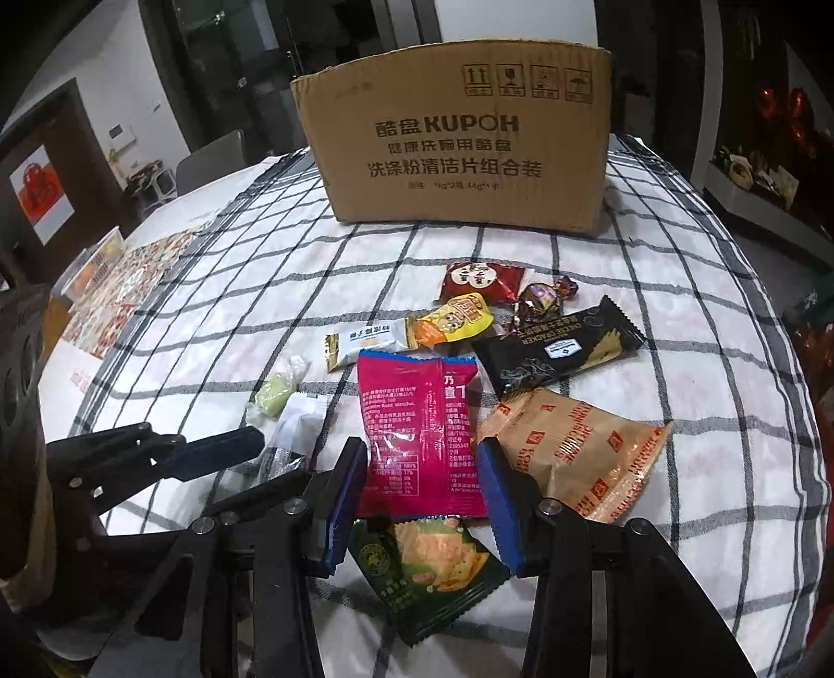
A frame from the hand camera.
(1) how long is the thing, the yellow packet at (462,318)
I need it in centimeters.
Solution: 4.4 cm
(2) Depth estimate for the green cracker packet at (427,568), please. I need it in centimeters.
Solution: 10.6 cm
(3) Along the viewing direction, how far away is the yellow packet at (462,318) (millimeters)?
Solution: 168 mm
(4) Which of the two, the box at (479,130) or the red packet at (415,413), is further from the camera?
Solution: The box
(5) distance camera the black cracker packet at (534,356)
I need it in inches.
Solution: 6.2 in
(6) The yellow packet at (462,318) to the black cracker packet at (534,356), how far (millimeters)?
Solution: 43 mm
